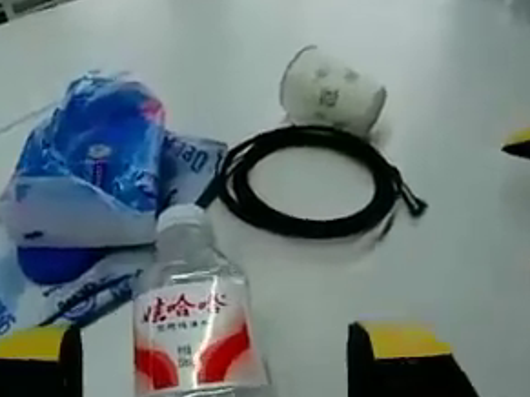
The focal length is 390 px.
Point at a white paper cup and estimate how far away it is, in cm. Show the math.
Position in the image: (323, 88)
Endpoints: (285, 73), (374, 124)
Apparent span = sqrt((374 - 285)^2 + (124 - 73)^2) = 103 px
Real span ≈ 9.3 cm
Distance from the camera = focal length * real span / apparent span = 390 * 9.3 / 103 = 35.2 cm
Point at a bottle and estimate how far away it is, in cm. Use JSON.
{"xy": [181, 346], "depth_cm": 12.8}
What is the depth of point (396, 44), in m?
0.585
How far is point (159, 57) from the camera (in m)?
0.527
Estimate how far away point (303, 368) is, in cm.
17.2
